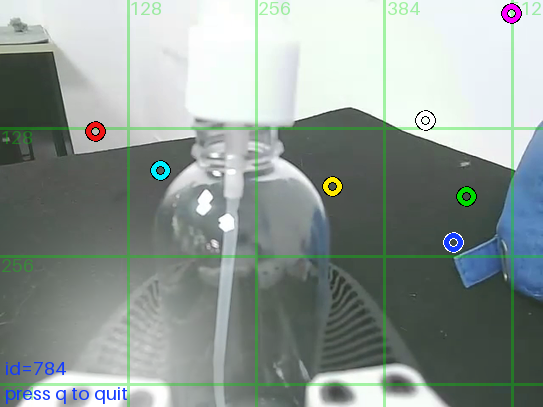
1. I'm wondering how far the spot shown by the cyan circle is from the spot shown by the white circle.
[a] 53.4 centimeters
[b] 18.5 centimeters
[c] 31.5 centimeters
[c] 31.5 centimeters
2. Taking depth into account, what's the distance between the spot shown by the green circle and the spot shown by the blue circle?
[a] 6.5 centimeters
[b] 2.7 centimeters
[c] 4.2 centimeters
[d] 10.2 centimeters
[a] 6.5 centimeters
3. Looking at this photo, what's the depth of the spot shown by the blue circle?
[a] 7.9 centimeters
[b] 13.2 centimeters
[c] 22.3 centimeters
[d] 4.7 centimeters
[c] 22.3 centimeters
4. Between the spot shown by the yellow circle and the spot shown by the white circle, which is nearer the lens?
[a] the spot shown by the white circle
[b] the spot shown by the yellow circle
[b] the spot shown by the yellow circle
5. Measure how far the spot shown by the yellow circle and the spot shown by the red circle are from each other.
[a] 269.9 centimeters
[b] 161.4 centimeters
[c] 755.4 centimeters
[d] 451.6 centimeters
[b] 161.4 centimeters
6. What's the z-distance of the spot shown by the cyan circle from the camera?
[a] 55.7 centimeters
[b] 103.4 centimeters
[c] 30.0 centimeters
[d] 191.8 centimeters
[c] 30.0 centimeters
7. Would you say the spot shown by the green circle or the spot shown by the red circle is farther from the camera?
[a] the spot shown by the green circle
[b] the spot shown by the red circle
[b] the spot shown by the red circle
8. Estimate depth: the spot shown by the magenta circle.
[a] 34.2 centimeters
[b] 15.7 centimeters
[a] 34.2 centimeters
